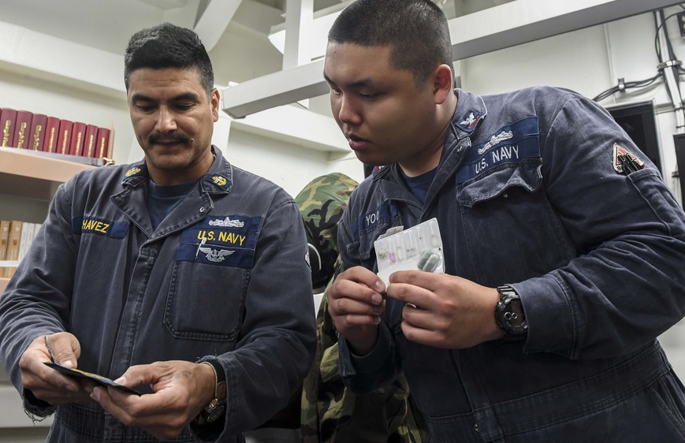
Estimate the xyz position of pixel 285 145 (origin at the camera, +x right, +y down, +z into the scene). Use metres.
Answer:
(-0.52, -0.69, 5.23)

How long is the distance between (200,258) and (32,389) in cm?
45

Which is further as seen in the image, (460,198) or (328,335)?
(328,335)

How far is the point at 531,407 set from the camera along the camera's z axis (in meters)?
0.97

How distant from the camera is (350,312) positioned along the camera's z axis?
1.12m

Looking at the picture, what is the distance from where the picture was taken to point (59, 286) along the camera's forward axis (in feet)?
4.73

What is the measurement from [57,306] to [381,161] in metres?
0.88

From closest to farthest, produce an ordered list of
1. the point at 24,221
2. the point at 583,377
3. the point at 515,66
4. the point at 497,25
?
1. the point at 583,377
2. the point at 497,25
3. the point at 24,221
4. the point at 515,66

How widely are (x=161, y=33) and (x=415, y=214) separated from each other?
34.6 inches

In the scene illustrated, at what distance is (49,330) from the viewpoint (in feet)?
4.22

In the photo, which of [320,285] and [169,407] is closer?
[169,407]

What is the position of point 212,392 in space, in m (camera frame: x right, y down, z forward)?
(-0.25, 0.33, 1.11)

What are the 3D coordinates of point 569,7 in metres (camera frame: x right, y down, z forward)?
(0.87, -0.82, 2.22)

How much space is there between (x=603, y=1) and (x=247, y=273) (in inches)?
67.1

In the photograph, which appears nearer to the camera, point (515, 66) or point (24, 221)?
point (24, 221)

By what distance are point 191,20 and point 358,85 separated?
12.7 feet

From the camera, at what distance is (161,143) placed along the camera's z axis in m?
1.51

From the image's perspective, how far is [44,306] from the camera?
1388 mm

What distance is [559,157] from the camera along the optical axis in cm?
105

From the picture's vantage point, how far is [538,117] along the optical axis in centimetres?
110

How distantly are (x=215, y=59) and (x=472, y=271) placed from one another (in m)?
4.33

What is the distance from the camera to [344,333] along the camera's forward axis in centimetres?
119

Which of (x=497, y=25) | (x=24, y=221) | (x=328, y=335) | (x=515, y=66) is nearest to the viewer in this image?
(x=328, y=335)
